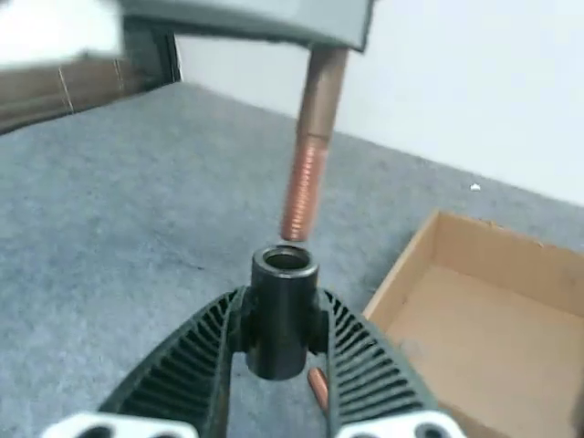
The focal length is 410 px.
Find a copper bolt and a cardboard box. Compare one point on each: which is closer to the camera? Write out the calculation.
Copper bolt: at (327, 63), depth ~ 10.9 cm
Cardboard box: at (479, 301), depth ~ 30.2 cm
Depths: 10.9 < 30.2
Closer to the camera: copper bolt
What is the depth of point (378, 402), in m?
0.082
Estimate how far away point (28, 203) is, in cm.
41.8
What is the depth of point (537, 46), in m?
0.381
